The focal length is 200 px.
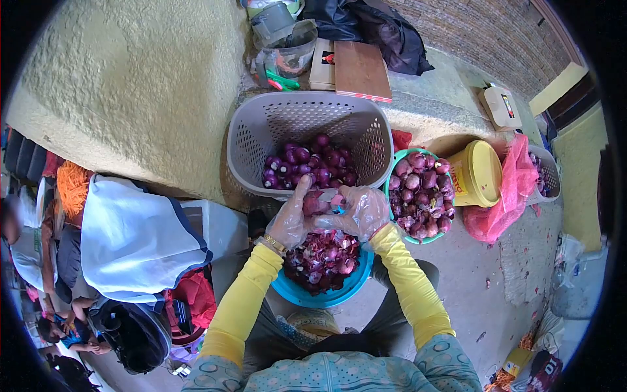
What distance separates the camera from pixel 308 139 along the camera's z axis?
0.815m

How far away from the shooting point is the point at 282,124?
28.05 inches

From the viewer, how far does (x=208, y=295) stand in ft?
1.352

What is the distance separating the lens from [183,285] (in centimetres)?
43.0

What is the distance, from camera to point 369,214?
0.357 metres

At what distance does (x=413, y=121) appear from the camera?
0.638 m

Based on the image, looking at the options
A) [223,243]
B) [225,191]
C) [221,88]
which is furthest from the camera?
[225,191]

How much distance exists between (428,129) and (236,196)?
0.801 metres

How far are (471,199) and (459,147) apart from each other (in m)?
0.259

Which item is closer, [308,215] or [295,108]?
[308,215]

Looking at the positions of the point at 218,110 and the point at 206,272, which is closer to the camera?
the point at 206,272

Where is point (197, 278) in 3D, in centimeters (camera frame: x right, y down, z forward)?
(-27.6, 20.9, 43.1)

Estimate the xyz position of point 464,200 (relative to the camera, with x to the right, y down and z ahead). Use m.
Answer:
(0.720, 0.018, 0.712)

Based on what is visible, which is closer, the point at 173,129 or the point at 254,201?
the point at 173,129

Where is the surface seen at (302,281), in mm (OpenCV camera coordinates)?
(-12, 333, 745)

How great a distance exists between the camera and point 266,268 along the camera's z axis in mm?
348

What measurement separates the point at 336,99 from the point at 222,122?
353 mm

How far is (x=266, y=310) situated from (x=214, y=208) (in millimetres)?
311

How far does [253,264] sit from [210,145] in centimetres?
34.4

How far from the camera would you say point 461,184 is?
2.192ft

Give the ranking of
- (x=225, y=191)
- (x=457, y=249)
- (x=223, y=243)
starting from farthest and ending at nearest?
(x=457, y=249) → (x=225, y=191) → (x=223, y=243)

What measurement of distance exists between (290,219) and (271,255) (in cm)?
7.6

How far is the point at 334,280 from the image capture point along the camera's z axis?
0.740 m
